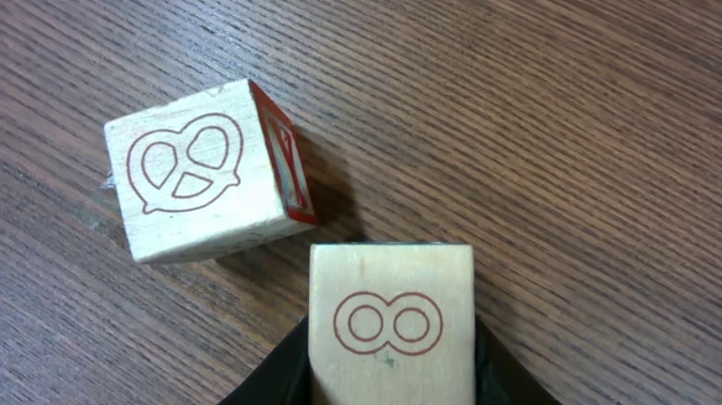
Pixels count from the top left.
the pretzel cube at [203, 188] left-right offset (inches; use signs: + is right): -1.4
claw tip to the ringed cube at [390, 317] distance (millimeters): 27
